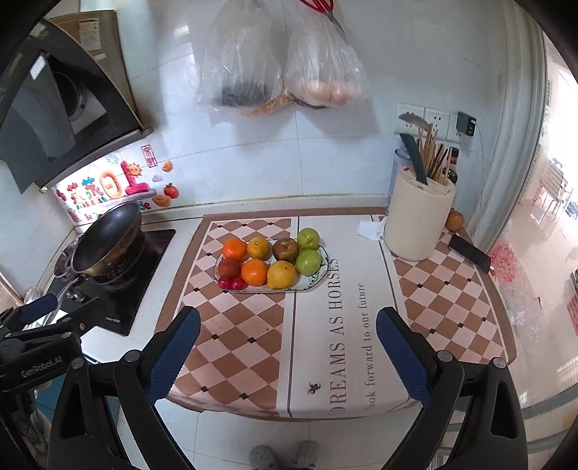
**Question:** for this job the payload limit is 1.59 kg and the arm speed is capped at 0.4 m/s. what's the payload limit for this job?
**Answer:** the payload limit is 1.59 kg.

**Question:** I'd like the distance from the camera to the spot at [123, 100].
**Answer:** 33.5 centimetres

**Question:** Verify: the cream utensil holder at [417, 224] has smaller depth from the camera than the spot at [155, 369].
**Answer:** no

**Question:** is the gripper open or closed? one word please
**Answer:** open

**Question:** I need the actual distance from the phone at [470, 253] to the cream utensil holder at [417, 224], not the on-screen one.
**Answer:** 24.5 centimetres

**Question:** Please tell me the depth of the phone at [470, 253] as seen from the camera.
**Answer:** 47.8 centimetres

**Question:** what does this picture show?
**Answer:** a black gripper reaches toward a kitchen table with a plate of round fruit-like items, a utensil holder and a checkered covering, with a pan on a stove to the left.

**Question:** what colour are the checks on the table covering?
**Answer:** brown and pale beige

